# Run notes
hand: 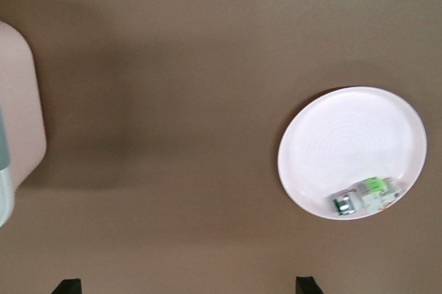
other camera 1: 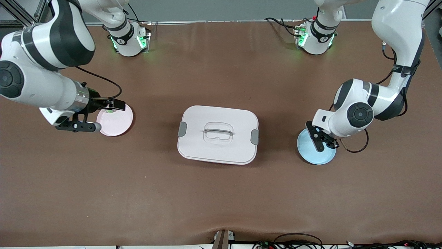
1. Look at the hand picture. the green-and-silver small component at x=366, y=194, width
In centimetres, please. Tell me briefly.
4.4 centimeters wide.
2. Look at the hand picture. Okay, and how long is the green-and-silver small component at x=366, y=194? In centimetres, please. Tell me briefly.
Somewhere around 8.6 centimeters.
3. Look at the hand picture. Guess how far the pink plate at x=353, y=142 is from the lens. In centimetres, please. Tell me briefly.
Depth: 46.8 centimeters.
